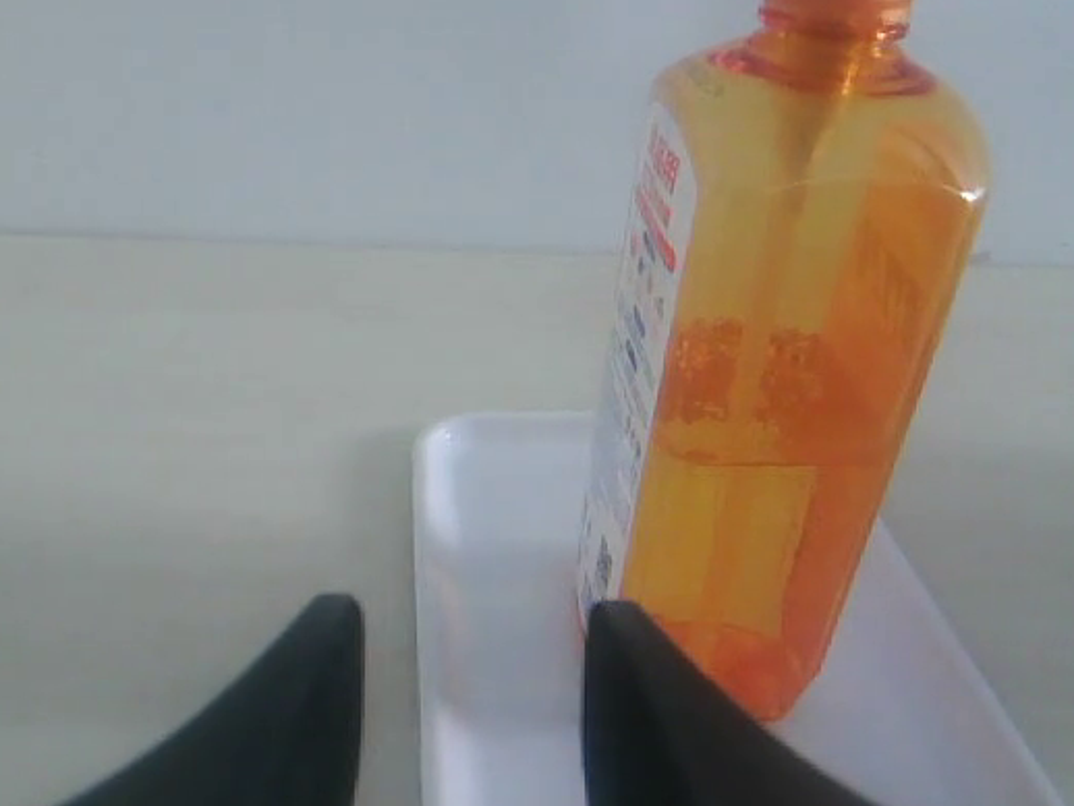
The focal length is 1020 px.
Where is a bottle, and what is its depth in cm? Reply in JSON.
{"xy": [807, 210], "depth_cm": 24.9}
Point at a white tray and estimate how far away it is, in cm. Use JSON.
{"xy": [898, 717], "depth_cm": 35.6}
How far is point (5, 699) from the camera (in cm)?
34.7
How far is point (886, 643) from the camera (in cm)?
38.6
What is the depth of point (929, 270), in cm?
25.9
